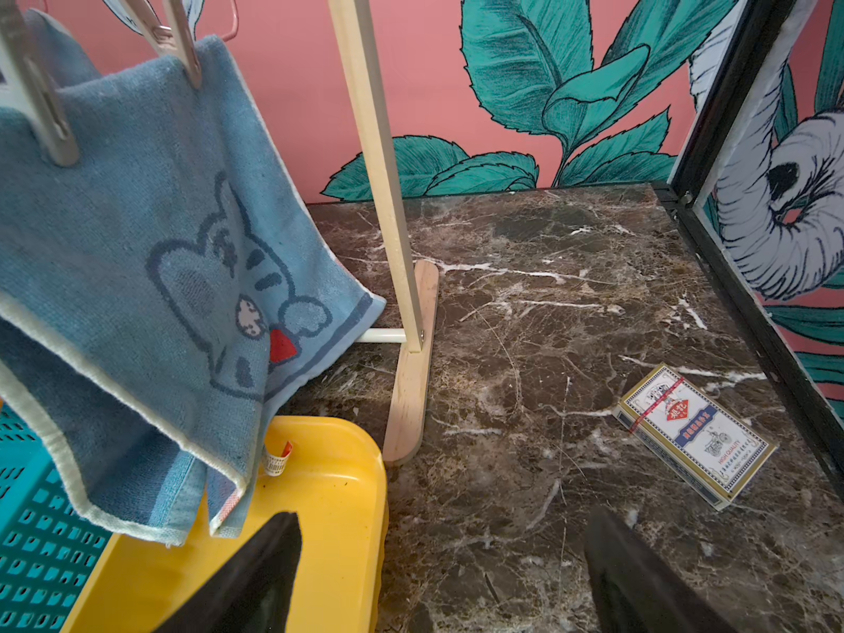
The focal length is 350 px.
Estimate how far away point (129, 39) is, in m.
0.43
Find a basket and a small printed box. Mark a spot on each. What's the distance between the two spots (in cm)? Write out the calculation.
Basket: at (17, 550), depth ≈ 19.0 cm
Small printed box: at (713, 451), depth ≈ 25.2 cm
Offset in the image plane ≈ 42.4 cm
Depth offset = 25.2 - 19.0 = 6.2 cm
Distance = √(offset in the image plane² + depth offset²) = √(42.4² + 6.2²) = 42.9 cm
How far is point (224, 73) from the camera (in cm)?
25.3
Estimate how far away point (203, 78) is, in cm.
23.9
